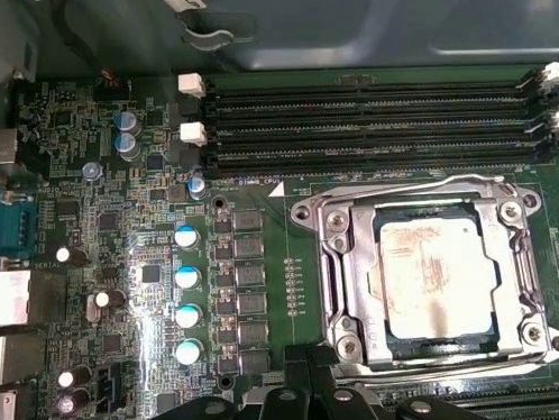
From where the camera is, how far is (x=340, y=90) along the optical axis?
0.605 feet

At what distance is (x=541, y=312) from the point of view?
0.548 feet

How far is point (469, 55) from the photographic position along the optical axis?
0.188 metres

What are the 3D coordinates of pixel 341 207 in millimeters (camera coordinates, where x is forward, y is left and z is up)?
(172, -24, 1)

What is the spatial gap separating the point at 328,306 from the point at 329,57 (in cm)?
10.3

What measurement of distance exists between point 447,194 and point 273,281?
3.04 inches

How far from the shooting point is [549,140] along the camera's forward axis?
0.177 metres

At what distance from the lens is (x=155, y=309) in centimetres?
16.6

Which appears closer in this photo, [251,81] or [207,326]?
[207,326]

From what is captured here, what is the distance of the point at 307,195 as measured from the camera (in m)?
0.178

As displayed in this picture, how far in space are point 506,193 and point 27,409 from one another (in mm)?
194

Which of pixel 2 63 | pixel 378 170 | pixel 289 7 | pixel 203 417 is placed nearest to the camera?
pixel 203 417

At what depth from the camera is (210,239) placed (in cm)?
17.2

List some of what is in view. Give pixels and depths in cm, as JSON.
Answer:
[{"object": "cpu cover", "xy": [515, 270], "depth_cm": 17.0}]

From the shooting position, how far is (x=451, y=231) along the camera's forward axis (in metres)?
0.170

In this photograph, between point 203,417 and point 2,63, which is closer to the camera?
point 203,417

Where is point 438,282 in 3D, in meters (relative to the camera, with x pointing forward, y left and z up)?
(0.166, -0.059, -0.027)

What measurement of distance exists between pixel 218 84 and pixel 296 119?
36mm
